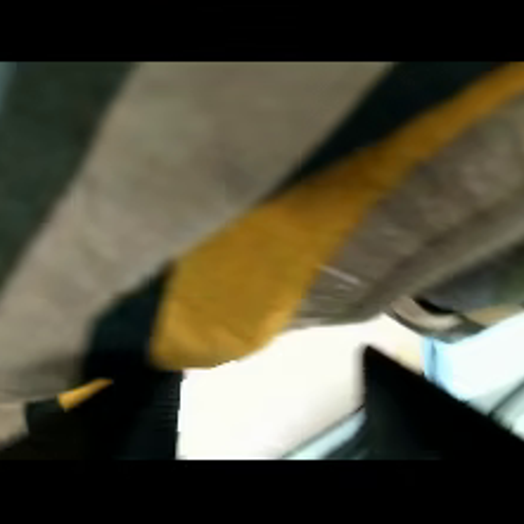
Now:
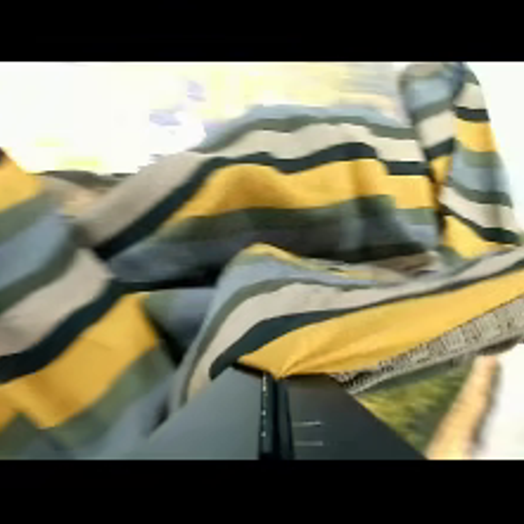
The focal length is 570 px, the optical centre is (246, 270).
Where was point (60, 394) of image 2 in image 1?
out of view
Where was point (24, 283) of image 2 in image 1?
out of view
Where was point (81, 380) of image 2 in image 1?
out of view
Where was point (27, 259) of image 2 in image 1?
out of view
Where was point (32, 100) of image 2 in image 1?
out of view
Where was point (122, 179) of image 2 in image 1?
out of view
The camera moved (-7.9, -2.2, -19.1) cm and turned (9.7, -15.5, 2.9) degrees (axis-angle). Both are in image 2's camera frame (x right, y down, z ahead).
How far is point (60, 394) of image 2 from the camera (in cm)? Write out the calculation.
Same point in image 1: out of view, so can't triangulate
Depth by eye ≈ 30.2 cm
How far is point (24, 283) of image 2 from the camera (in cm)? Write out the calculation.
Same point in image 1: out of view, so can't triangulate
Depth by eye ≈ 31.0 cm
